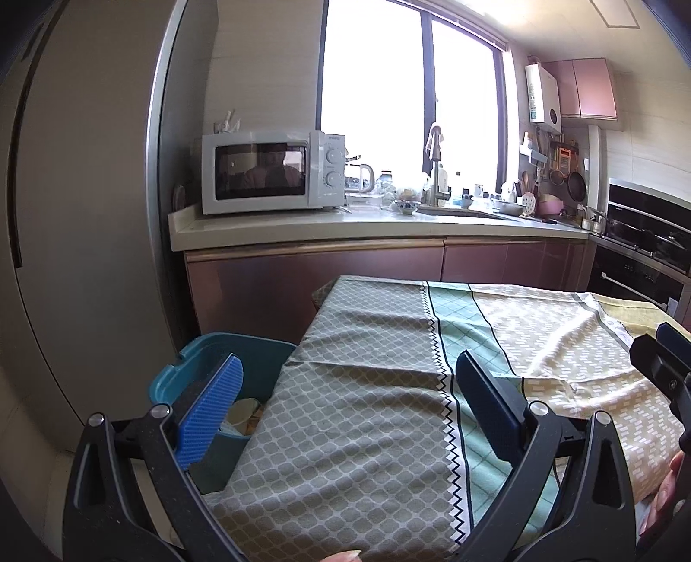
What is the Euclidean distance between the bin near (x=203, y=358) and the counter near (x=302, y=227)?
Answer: 375 mm
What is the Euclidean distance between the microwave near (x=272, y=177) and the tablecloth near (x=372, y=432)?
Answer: 730 mm
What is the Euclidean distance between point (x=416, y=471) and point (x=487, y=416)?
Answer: 126 mm
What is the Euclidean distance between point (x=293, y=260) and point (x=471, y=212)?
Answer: 1088 mm
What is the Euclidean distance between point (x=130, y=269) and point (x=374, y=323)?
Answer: 519 mm
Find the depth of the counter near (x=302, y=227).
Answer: 620 mm
